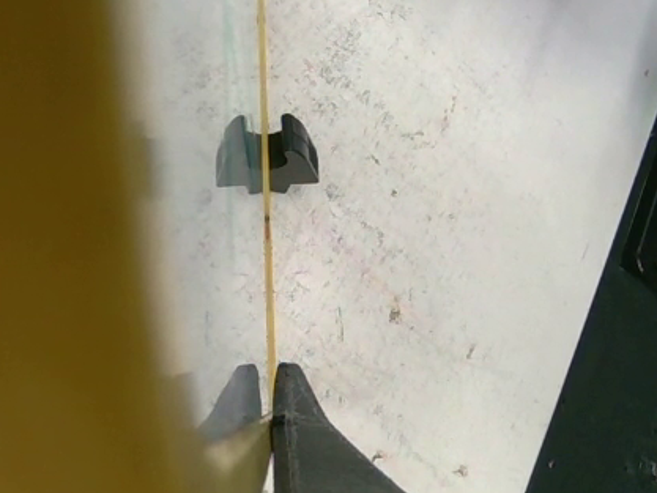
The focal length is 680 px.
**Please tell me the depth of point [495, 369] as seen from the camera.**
~29.8 cm.

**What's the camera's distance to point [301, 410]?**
~10.9 cm.

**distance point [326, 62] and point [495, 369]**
~14.8 cm.

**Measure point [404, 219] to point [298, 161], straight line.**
~6.9 cm.

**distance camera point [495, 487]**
~28.3 cm.

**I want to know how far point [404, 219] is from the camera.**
~28.7 cm.

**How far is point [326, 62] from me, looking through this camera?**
~28.1 cm.

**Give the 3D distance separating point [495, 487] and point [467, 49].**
~19.8 cm.

